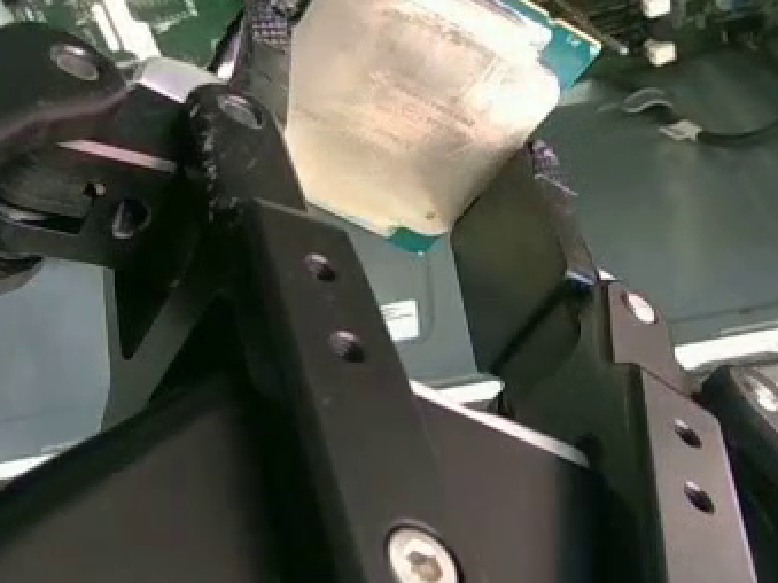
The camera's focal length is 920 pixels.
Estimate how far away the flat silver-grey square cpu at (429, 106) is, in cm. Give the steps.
Real size: about 4.2 cm
Endpoints: (290, 27), (512, 153)
Apparent size = sqrt((512 - 290)^2 + (153 - 27)^2) = 255 px
Depth = focal length * real size / apparent size = 920 * 4.2 / 255 = 15.2 cm
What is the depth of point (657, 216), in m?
0.289
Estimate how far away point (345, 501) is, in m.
0.063
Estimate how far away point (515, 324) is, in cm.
13.0
